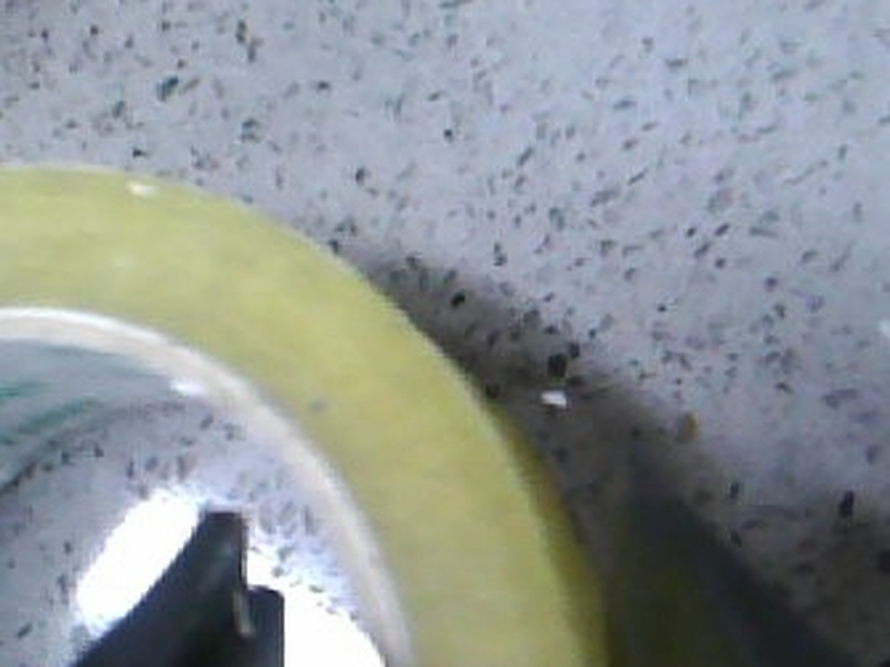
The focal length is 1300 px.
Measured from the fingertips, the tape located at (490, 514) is 1 cm away.
